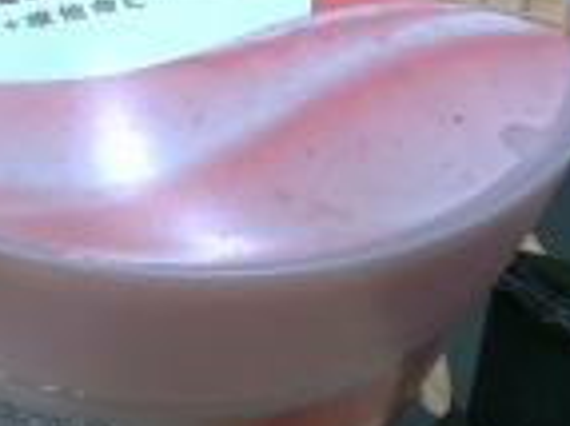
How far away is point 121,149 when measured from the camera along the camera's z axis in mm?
69

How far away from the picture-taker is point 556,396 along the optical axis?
8.8cm

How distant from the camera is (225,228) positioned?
6.6cm

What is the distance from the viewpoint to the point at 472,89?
3.24 inches

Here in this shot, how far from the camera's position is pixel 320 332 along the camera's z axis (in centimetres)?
7.1

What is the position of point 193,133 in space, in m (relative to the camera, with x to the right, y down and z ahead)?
(-0.008, -0.006, 0.071)

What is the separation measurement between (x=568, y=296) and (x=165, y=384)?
0.04 meters

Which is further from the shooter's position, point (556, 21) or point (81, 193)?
point (556, 21)

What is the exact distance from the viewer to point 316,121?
76 mm

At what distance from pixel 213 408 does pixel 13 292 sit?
0.069ft

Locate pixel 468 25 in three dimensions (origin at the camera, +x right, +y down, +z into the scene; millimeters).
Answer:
(16, -17, 87)

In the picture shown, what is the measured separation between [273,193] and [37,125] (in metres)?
0.02

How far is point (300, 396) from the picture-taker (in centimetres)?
7.7

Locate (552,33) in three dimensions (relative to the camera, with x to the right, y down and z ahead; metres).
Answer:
(0.023, -0.016, 0.088)

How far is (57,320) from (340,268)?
2.1 cm

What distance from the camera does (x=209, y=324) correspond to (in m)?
0.07

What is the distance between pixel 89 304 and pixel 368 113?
0.03 meters

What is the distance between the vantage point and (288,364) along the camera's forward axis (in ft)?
0.24

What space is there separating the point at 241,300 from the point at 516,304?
38 mm
